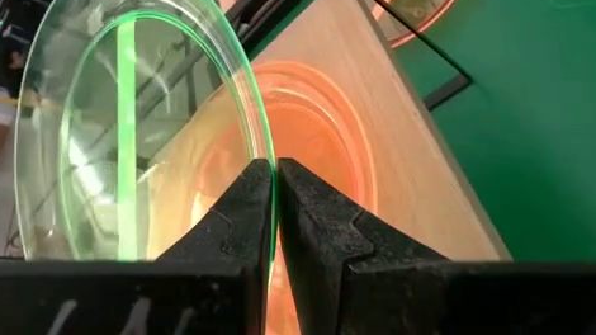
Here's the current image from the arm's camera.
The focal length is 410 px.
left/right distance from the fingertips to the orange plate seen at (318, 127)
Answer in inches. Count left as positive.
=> -1.0
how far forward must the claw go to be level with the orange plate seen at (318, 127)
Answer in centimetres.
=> 7.4
